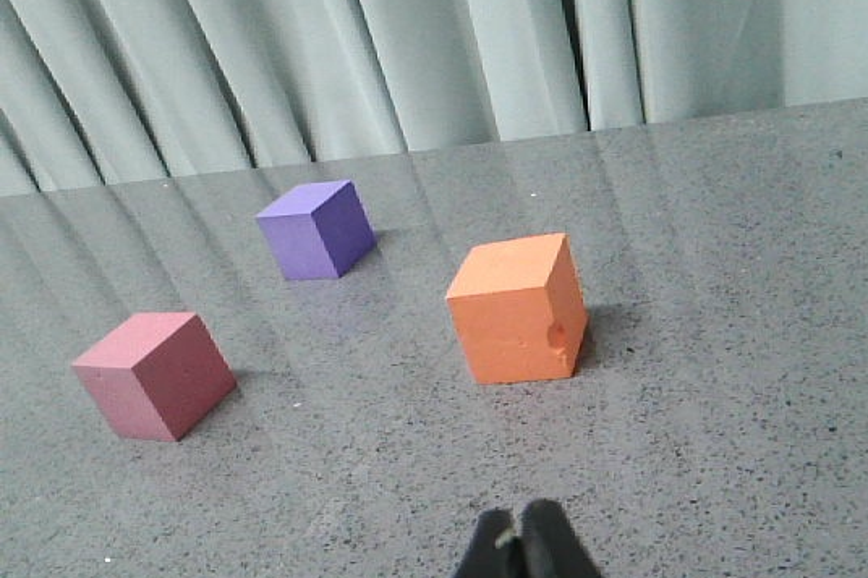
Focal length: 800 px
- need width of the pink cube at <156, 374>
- 8.1 cm
